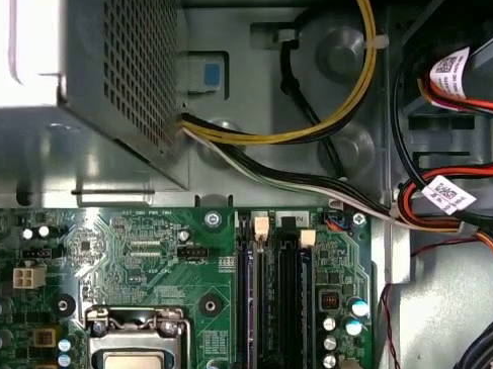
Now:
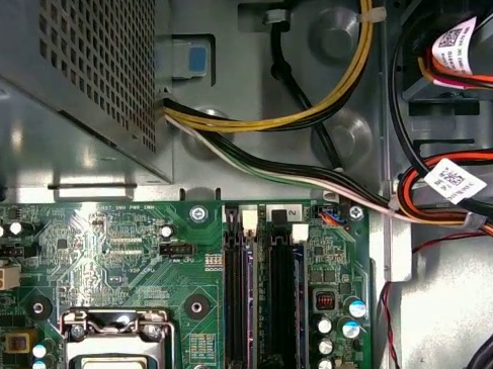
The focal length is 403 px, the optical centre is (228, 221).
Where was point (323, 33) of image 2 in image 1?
[329, 51]
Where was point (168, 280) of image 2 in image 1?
[184, 280]
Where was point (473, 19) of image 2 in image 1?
[466, 49]
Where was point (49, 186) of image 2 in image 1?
[72, 192]
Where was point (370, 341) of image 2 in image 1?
[370, 338]
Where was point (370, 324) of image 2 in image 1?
[371, 322]
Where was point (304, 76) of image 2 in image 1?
[311, 91]
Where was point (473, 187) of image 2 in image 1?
[464, 201]
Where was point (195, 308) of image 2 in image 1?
[209, 307]
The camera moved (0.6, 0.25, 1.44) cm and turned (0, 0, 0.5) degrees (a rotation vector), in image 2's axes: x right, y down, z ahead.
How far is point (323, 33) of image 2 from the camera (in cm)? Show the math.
Same point in image 1: (329, 51)
Lens distortion: small
With the camera's turn undone = (329, 51) rotated by (0, 0, -0.5) degrees = (328, 50)
Parallax in y = 50 - 33 = 17 px
Pixels from centre = 50 - 221 = -171 px
Depth = (focal length * move down - pixels from centre * move ahead) / parallax = (403 * 0.25 - (-171) * 1.44) / 17 = (100.75 - (-246.24)) / 17 = 346.99 / 17 = 20.4 cm
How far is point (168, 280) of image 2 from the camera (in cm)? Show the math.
Same point in image 1: (184, 280)
Lens distortion: small
With the camera's turn undone = (184, 280) rotated by (0, 0, -0.5) degrees = (185, 280)
Parallax in x = 185 - 168 = 17 px
Pixels from centre = 185 - 228 = -43 px
Depth = (focal length * move right - pixels from centre * move ahead) / parallax = (403 * 0.6 - (-43) * 1.44) / 17 = (241.8 - (-61.92)) / 17 = 303.72 / 17 = 17.9 cm
